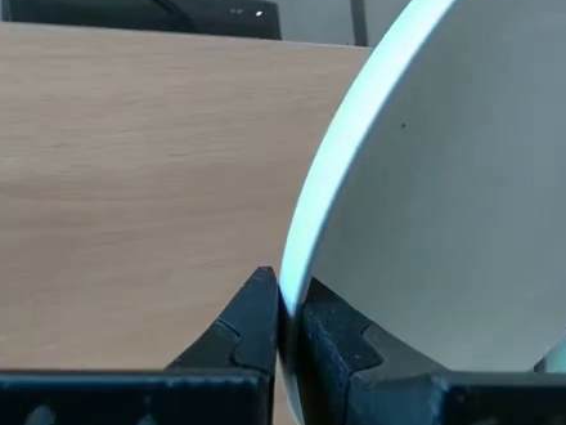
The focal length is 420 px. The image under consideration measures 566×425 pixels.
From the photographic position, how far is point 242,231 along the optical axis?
0.168 m

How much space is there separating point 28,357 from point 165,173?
0.244 ft

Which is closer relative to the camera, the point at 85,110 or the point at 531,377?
the point at 531,377

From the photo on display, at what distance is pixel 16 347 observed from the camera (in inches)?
4.78

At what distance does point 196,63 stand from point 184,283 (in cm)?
8.2

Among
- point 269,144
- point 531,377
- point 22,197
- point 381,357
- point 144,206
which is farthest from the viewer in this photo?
point 269,144

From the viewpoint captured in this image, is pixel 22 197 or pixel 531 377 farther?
pixel 22 197

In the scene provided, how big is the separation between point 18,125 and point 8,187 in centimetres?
1.9

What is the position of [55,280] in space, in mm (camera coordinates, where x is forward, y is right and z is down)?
(127, -73, 22)

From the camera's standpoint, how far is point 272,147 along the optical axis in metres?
0.175

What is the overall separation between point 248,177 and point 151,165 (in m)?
0.041

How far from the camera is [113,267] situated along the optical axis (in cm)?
13.8

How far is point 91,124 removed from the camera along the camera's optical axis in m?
0.132

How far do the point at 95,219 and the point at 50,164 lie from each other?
0.022m

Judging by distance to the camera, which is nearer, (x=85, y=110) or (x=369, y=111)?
(x=369, y=111)

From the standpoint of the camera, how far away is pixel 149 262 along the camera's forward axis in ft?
0.477

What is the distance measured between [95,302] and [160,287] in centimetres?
2.3

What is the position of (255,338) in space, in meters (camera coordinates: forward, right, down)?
(0.067, -0.005, 0.020)

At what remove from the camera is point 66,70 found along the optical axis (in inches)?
5.01

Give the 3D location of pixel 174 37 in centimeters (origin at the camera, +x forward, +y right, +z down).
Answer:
(14.8, -4.0, -6.3)

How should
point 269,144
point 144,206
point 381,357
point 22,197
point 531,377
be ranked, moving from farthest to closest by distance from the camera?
point 269,144, point 144,206, point 22,197, point 381,357, point 531,377

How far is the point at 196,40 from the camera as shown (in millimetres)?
153

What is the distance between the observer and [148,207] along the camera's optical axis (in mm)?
144
